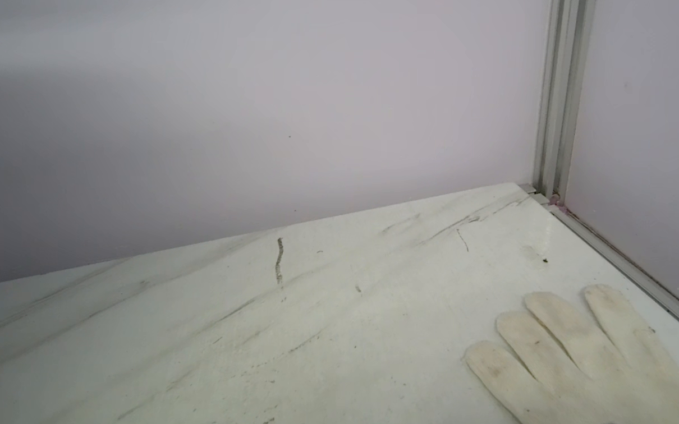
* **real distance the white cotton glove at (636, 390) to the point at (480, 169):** 298 millimeters
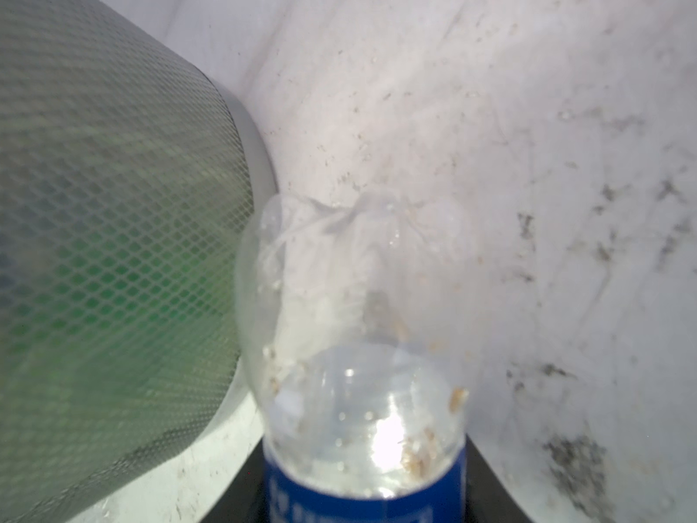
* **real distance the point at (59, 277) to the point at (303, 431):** 68 millimeters
